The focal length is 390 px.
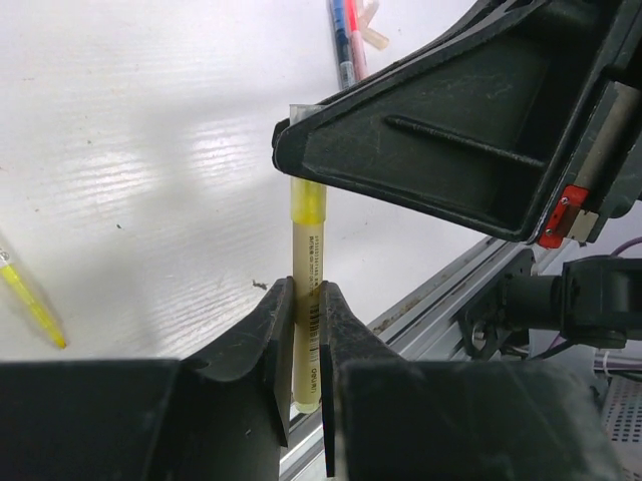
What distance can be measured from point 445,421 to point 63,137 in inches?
8.71

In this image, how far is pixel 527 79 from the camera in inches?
4.66

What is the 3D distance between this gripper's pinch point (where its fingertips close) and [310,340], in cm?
2.0

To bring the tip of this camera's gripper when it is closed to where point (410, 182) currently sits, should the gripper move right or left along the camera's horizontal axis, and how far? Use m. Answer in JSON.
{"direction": "right", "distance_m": 0.034}

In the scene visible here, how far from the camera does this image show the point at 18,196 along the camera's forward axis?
178mm

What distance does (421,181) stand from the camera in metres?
0.126

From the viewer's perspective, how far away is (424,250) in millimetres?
383

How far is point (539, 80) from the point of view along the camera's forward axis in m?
0.119

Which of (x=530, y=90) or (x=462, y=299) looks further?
(x=462, y=299)

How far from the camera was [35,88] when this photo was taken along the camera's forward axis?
185 mm

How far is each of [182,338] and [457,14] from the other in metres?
0.472

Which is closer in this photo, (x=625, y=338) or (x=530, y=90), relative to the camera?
(x=530, y=90)

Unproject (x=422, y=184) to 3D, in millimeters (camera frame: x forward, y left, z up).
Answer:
(126, -32, 20)

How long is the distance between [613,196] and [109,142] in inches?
8.72

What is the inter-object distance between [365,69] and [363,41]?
3.3 cm

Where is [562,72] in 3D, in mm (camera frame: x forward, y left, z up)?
(114, -70, 51)

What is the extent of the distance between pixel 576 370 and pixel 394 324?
45.4cm

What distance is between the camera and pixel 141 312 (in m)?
0.209

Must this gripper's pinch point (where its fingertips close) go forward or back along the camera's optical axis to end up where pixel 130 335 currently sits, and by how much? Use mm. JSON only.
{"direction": "forward", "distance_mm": 55}

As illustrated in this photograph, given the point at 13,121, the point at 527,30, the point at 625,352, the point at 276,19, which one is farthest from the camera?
the point at 625,352

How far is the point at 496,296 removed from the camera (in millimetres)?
457

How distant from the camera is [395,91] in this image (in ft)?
0.378

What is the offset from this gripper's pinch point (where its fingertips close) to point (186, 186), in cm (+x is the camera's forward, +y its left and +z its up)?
(8.1, 7.5, 5.1)

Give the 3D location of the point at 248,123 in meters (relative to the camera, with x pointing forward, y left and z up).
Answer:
(0.262, 0.050, 0.082)

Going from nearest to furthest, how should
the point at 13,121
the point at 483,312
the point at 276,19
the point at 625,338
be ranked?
1. the point at 13,121
2. the point at 276,19
3. the point at 625,338
4. the point at 483,312

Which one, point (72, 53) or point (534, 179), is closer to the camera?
point (534, 179)

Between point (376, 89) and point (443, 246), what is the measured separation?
0.315 m
